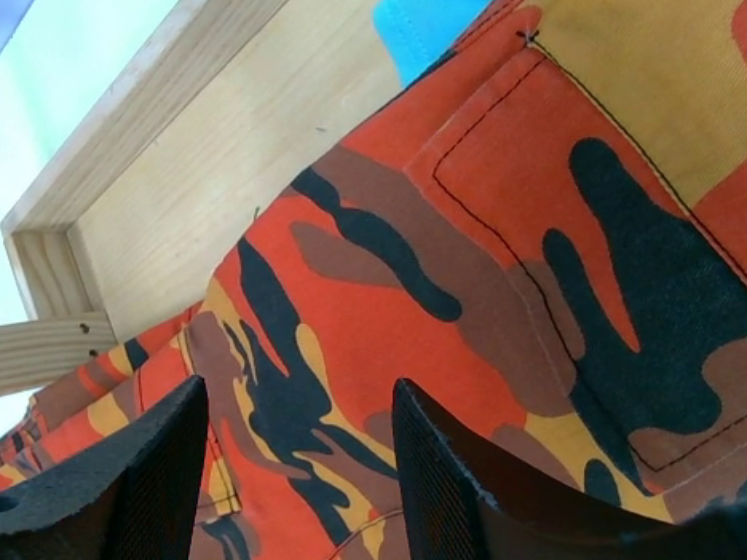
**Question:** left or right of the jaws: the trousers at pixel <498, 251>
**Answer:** Right.

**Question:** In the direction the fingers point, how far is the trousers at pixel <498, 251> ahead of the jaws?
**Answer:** 5.9 cm.

